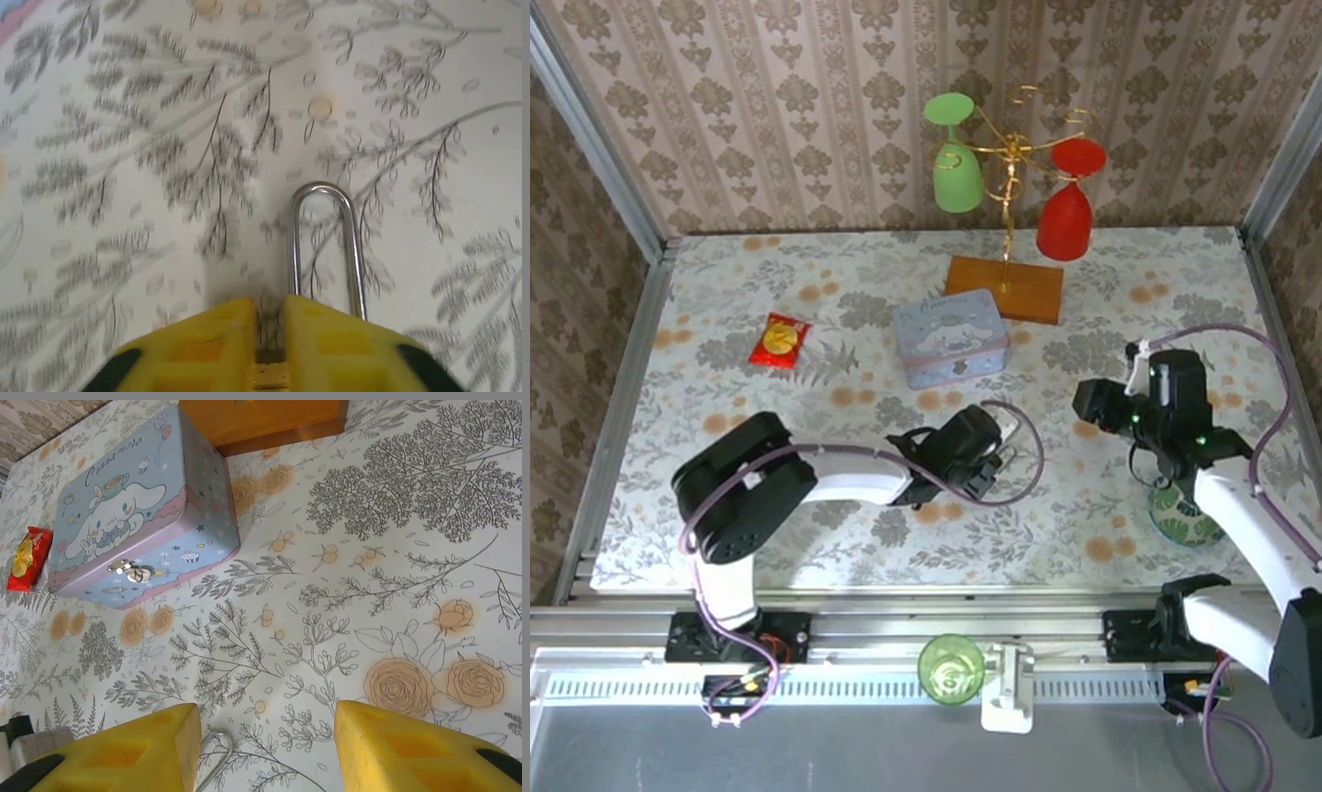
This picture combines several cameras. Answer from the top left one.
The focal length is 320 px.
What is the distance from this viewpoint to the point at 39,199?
0.117 m

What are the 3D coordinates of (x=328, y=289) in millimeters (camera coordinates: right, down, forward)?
(21, 31, 105)

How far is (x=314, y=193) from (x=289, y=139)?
0.023 m

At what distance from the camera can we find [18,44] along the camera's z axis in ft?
0.440

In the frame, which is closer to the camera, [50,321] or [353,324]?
[353,324]

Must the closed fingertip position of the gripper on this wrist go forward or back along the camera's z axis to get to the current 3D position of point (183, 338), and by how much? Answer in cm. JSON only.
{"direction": "back", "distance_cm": 2.3}

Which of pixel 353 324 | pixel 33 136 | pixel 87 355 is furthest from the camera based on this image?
pixel 33 136

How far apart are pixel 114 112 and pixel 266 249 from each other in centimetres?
8.0

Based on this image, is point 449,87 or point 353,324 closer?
point 353,324

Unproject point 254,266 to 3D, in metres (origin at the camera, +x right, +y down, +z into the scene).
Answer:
(-0.003, 0.024, 0.108)

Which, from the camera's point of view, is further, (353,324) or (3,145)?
(3,145)

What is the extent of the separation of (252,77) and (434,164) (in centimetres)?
7.6

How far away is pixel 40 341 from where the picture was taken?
4.11 inches

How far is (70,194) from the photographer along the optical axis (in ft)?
0.383

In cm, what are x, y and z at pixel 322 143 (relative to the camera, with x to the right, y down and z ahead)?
(2.2, -2.0, 11.8)

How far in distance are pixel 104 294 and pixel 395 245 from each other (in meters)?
0.101

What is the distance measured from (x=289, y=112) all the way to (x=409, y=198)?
0.054 m

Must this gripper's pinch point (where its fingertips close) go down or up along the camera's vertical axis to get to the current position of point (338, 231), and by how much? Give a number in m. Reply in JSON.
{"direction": "up", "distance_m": 0.022}

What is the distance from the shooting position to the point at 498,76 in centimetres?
12.1

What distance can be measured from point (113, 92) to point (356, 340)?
0.123 m

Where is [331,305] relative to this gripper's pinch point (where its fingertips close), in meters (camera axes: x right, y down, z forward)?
(0.020, 0.001, 0.010)

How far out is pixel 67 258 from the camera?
0.364 feet

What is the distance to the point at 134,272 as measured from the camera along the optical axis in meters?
0.109

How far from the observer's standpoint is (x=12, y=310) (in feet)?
0.352

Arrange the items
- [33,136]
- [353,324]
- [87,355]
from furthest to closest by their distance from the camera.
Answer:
[33,136] > [87,355] > [353,324]

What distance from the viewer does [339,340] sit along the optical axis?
2.83 inches

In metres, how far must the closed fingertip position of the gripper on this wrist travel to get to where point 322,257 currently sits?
0.027
